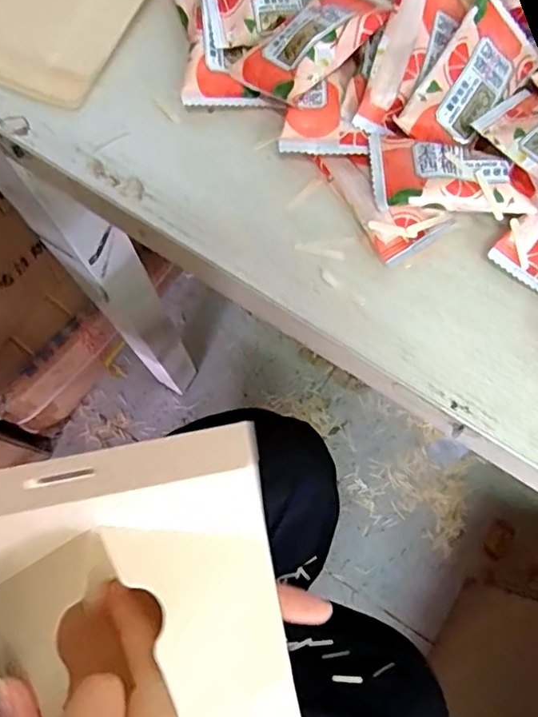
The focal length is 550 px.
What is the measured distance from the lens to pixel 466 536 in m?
0.89

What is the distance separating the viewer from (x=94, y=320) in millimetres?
731

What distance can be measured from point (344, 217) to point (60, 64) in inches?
5.86

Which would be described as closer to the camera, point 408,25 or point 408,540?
point 408,25

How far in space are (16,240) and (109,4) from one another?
1.294 ft

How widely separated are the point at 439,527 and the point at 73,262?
714mm

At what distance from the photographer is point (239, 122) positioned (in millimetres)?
252

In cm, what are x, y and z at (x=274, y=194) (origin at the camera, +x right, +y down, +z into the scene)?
(0.2, -7.3, 24.4)

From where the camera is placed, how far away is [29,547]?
206mm

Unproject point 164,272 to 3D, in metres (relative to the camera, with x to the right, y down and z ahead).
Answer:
(-0.164, -0.135, 0.859)

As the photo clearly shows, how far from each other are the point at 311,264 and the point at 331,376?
0.74m

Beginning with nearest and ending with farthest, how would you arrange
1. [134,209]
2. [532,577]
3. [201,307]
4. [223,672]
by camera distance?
[223,672] < [134,209] < [532,577] < [201,307]

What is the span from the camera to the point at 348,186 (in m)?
0.24

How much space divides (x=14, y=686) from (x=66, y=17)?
28.1 cm

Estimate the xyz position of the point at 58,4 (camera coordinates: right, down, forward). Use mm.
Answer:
(-96, -162, 253)

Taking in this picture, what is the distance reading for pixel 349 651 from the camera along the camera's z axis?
1.389 feet

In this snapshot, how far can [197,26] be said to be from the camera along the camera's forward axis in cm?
24.9

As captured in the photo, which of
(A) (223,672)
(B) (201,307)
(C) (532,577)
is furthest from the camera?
(B) (201,307)

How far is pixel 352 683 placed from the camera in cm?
39.7

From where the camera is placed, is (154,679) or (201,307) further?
(201,307)

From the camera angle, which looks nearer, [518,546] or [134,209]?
[134,209]

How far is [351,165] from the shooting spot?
23.6cm

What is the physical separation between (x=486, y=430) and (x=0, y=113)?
0.25 metres
